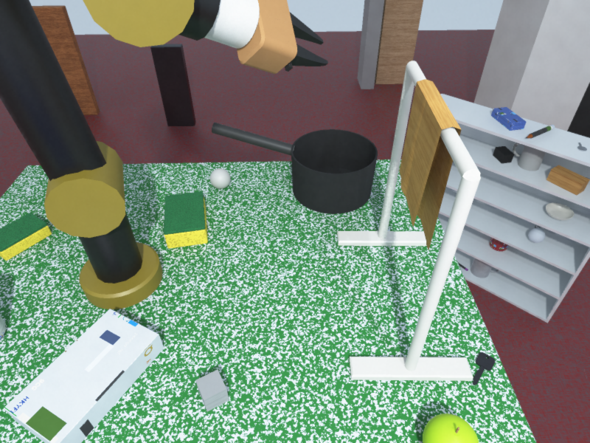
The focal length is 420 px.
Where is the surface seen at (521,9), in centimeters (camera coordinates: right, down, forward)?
(120.8, -112.5, 224.1)

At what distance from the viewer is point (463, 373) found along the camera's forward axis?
55.7 cm

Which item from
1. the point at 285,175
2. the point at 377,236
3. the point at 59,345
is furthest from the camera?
the point at 285,175

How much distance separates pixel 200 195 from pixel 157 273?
194 millimetres

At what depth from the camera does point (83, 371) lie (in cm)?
53.6

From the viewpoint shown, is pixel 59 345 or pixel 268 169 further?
pixel 268 169

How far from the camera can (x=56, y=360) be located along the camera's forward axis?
54.8 centimetres

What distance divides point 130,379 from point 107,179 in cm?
26.2

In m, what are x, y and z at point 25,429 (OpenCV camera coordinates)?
(-0.331, 0.255, 0.516)

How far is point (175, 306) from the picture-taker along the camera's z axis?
659 mm

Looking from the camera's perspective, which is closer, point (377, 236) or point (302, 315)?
point (302, 315)

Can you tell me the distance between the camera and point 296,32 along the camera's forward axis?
537mm

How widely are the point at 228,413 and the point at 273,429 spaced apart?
60mm

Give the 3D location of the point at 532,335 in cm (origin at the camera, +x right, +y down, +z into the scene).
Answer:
(92.2, 44.3, 163.7)

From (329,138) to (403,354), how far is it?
487mm

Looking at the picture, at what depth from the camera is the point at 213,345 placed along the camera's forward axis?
60.5 cm

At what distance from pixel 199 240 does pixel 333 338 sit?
0.30 m

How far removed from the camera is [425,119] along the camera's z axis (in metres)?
0.47

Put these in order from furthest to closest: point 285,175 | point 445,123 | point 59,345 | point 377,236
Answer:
point 285,175 > point 377,236 > point 59,345 > point 445,123

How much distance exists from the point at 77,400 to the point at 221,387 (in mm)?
172

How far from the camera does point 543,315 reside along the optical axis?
1696mm

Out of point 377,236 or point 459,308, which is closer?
point 459,308

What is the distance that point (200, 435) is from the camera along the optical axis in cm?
50.9
